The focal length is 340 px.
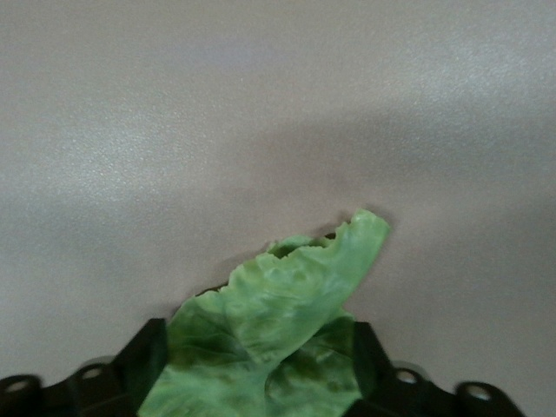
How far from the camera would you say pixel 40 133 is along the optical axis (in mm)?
140

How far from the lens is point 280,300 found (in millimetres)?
129

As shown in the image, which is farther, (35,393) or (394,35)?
(394,35)

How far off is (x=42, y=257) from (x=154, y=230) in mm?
54

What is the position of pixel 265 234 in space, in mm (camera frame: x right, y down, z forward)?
(-7, 9, 145)

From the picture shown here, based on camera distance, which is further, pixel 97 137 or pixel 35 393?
pixel 97 137

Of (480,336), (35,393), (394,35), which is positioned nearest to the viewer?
(35,393)

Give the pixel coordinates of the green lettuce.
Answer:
(278,335)

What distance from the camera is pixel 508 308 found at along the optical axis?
147 millimetres

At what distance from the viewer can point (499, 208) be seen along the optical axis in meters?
0.14

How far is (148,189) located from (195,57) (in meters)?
0.06

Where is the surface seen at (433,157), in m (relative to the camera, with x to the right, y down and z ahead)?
(0.062, -0.022, 0.137)

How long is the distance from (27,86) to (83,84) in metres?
0.02

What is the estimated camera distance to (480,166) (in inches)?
5.38

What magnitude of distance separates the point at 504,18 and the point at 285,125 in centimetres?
9.2

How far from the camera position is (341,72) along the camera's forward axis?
0.13 meters

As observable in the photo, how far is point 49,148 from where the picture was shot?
0.463 feet

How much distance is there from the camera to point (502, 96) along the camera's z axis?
13.2 centimetres
